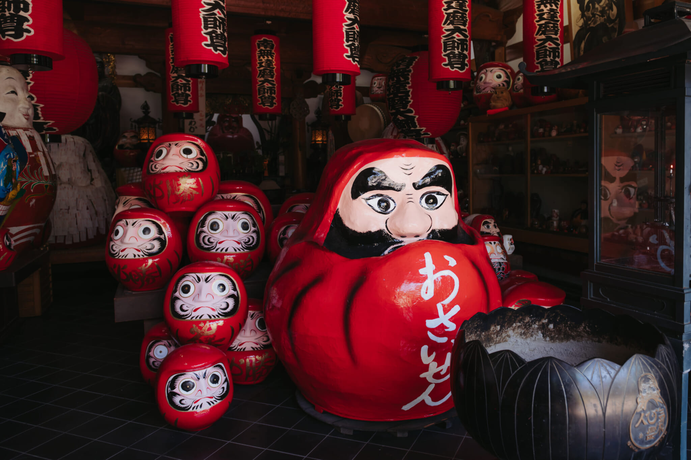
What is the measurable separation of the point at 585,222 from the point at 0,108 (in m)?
5.63

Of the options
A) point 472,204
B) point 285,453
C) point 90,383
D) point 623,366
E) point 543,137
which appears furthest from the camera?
point 472,204

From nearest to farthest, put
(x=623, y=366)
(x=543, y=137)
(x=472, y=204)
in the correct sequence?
(x=623, y=366) < (x=543, y=137) < (x=472, y=204)

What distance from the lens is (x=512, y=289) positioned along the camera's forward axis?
314 centimetres

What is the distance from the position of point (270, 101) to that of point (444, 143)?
3391mm

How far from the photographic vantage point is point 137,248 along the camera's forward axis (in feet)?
9.95

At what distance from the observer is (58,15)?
2.80 metres

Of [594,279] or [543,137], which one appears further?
[543,137]

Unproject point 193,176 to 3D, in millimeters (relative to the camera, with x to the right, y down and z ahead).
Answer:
(-959, -340, 3162)

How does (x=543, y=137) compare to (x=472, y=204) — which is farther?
(x=472, y=204)

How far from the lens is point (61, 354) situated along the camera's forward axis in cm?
371

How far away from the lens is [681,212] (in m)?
2.23

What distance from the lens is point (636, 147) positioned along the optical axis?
2.52 m

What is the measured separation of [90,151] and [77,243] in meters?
1.31

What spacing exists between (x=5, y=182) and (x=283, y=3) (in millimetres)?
3212

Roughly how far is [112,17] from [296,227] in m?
4.58

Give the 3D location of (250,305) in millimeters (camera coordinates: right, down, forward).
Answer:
(-595, 472, 3139)

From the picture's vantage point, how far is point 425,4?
19.1ft

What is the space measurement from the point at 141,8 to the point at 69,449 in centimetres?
539

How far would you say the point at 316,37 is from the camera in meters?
3.29

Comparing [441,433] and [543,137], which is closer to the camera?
[441,433]

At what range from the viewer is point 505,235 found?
13.6 feet

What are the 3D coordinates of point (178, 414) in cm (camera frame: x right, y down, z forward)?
(-82, 91, 249)
